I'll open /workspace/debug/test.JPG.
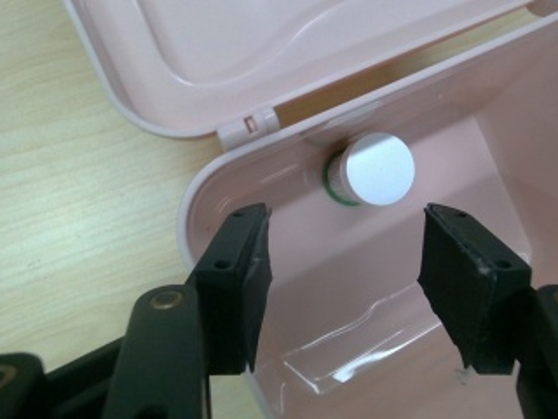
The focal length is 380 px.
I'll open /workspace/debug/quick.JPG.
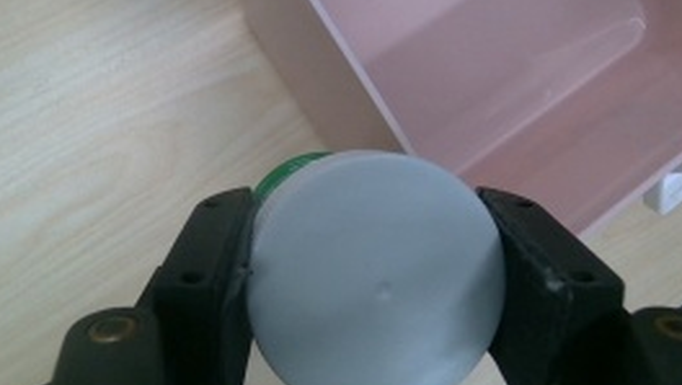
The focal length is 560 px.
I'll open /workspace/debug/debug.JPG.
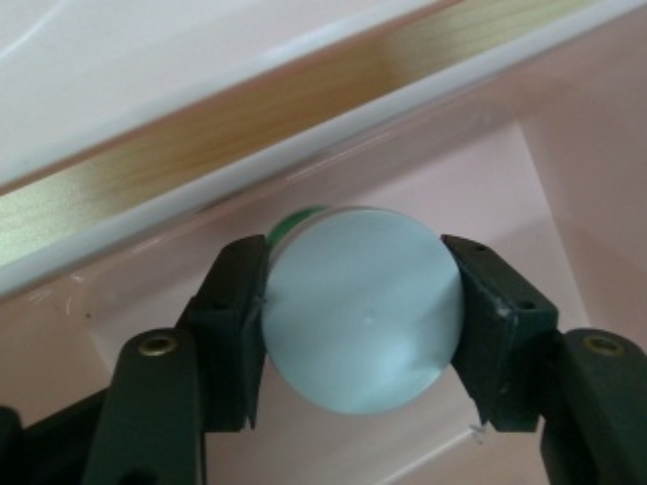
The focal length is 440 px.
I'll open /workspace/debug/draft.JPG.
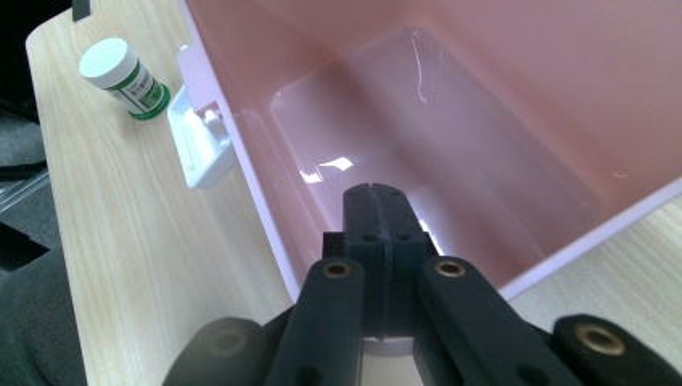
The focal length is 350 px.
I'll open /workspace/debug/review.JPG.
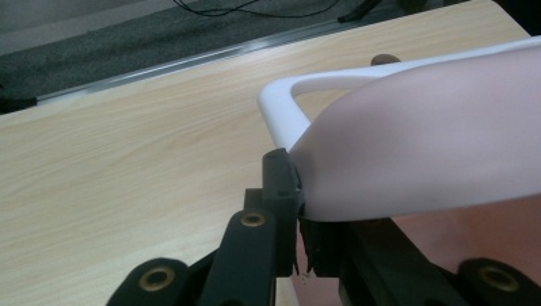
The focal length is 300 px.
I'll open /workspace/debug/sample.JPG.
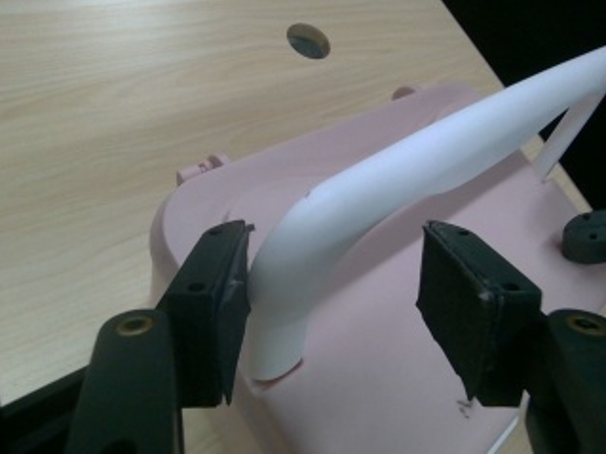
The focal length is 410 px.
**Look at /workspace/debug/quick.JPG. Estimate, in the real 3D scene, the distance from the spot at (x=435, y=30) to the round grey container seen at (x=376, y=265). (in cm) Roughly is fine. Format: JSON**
{"estimate_cm": 25}

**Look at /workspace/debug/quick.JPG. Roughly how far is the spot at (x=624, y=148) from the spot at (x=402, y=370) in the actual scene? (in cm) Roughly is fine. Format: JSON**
{"estimate_cm": 19}

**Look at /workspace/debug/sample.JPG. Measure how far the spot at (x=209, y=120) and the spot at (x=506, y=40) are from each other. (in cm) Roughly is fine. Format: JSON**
{"estimate_cm": 46}

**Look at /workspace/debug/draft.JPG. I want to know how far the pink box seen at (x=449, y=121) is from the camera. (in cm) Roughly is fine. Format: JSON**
{"estimate_cm": 24}

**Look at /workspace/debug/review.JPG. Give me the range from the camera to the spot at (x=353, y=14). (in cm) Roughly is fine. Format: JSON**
{"estimate_cm": 133}

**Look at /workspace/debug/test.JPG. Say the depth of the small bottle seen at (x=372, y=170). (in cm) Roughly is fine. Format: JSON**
{"estimate_cm": 20}

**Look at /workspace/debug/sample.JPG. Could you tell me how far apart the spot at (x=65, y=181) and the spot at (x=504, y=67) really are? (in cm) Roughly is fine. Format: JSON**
{"estimate_cm": 59}

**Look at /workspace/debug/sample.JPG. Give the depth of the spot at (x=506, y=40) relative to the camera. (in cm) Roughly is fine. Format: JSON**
{"estimate_cm": 58}

